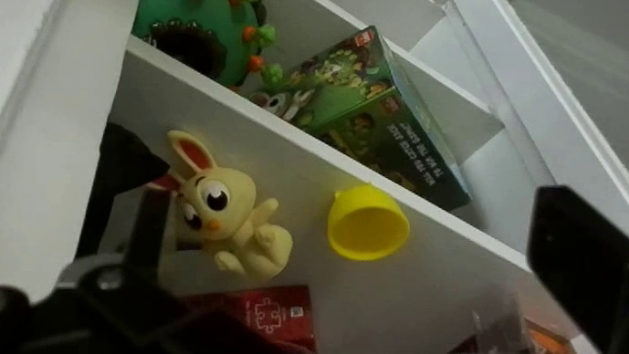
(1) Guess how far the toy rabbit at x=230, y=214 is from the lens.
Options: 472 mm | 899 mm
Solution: 472 mm
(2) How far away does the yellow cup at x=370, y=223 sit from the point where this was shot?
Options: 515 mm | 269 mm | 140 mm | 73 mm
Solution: 515 mm
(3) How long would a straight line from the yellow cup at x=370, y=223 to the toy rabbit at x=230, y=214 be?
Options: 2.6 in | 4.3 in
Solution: 4.3 in
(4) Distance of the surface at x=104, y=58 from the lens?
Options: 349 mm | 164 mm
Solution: 349 mm
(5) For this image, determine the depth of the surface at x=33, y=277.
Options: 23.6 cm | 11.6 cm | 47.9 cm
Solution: 23.6 cm
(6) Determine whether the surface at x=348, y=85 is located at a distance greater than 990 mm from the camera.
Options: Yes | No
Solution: No
